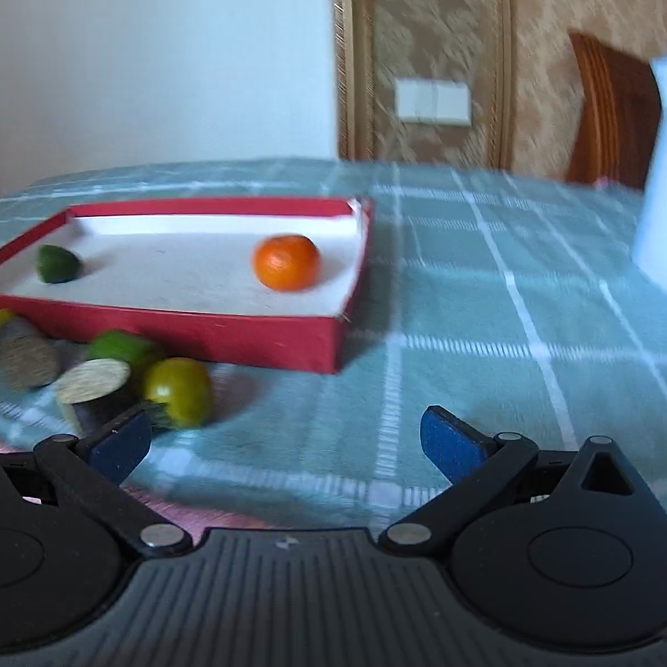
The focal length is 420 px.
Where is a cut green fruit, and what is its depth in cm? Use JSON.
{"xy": [57, 264], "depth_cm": 30.4}
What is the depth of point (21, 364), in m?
0.197
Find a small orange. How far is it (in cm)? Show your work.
Location: (285, 261)
Endpoints: (253, 263), (321, 263)
Size in the image = 321 - 253 = 68 px
Physical size ~ 4.5 cm
Depth = focal length * physical size / size in the image = 420 * 4.5 / 68 = 27.8 cm
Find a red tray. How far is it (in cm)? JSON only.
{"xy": [200, 330], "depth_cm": 20.9}
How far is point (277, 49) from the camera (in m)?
0.797
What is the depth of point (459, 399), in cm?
19.1
